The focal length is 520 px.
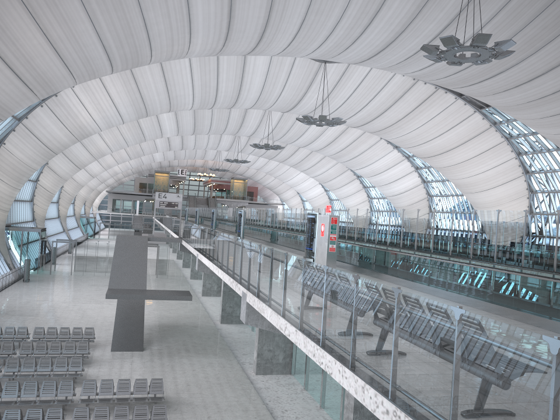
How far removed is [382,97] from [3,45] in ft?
103

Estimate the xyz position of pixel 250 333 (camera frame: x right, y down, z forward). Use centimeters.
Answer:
(-168, 701, 2928)

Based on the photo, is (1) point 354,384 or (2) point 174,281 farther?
(2) point 174,281

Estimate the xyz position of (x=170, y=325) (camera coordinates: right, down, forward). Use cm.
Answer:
(-630, 660, 2972)

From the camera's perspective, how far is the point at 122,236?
1123 inches

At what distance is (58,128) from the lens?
1612 inches

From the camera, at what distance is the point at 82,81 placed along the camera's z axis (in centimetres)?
2838

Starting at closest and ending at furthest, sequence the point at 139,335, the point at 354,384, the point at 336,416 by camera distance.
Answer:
the point at 354,384 < the point at 336,416 < the point at 139,335

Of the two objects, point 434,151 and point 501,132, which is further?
point 434,151

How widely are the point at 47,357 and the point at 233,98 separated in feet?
102

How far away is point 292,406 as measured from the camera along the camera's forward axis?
60.5 ft

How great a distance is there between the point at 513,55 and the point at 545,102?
5.75 metres

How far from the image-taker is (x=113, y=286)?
77.0ft

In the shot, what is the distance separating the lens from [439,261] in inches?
495

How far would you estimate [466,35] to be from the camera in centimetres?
2878

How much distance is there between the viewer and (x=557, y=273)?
10544mm

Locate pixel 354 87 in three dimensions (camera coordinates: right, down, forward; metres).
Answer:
(6.44, -10.56, 44.66)

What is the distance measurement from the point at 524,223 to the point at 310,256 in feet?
25.8

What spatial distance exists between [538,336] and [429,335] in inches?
48.2

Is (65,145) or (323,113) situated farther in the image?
(323,113)

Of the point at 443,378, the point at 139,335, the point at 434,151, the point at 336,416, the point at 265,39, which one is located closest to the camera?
the point at 443,378

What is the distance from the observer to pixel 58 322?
28476mm

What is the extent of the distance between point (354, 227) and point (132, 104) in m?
27.5
